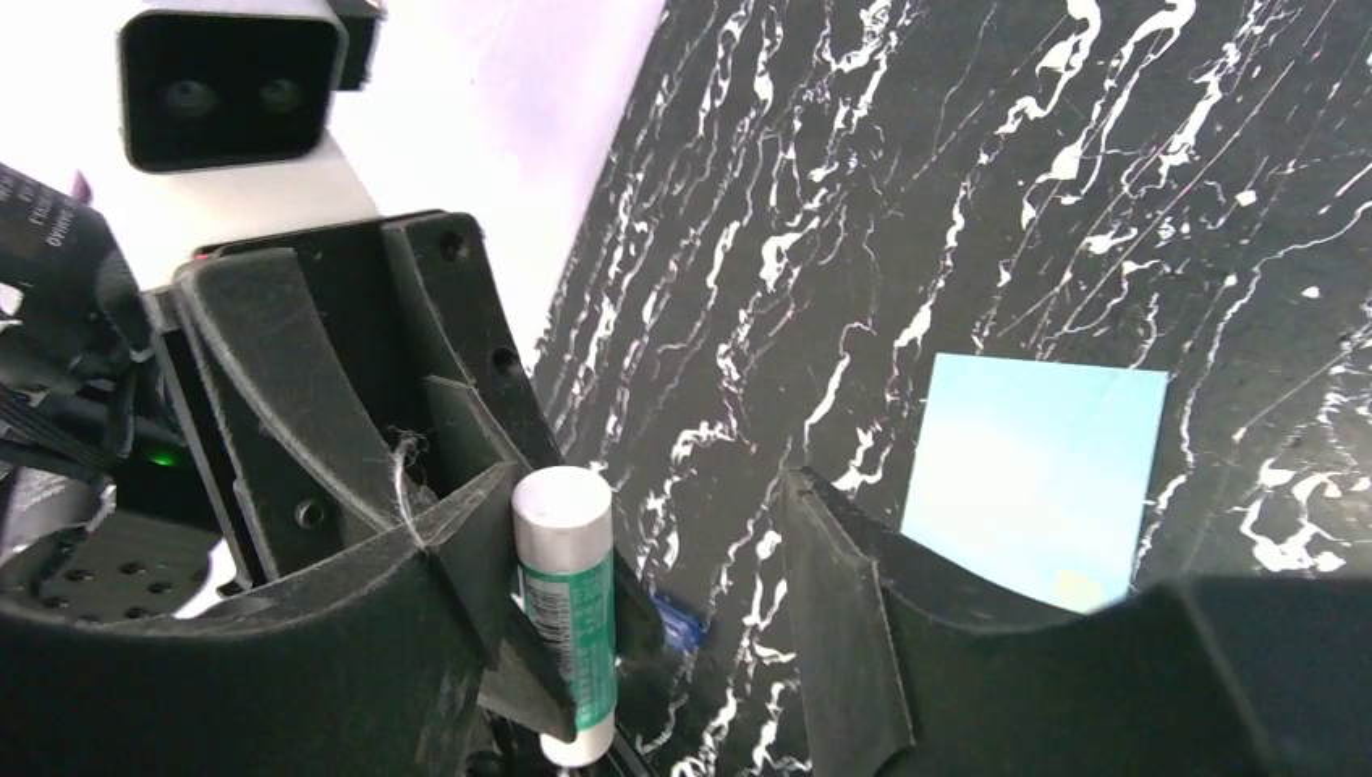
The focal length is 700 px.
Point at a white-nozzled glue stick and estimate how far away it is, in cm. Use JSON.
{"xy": [563, 494], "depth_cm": 13.8}
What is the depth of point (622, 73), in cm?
66.8
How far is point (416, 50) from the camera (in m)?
0.578
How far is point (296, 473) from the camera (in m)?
0.163
